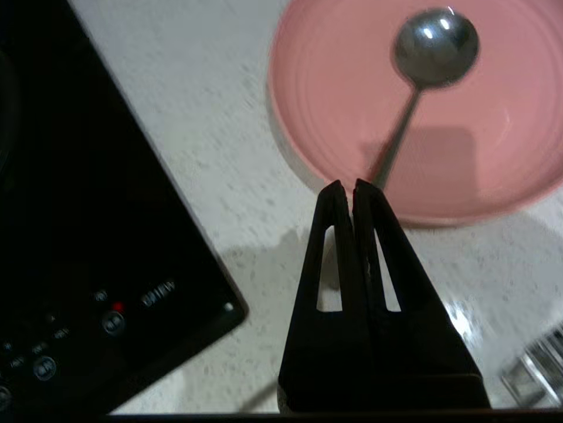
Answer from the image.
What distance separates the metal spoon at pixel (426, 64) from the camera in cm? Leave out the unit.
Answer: 23.3
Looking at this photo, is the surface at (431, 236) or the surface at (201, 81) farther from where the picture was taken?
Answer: surface at (201, 81)
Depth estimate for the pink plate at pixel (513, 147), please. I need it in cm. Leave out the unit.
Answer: 21.3
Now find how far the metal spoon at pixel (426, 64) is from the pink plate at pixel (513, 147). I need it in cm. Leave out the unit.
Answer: 7.4
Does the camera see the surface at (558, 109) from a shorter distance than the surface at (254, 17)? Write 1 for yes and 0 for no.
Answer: 1
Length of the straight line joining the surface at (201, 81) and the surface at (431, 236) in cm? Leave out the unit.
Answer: 18.6
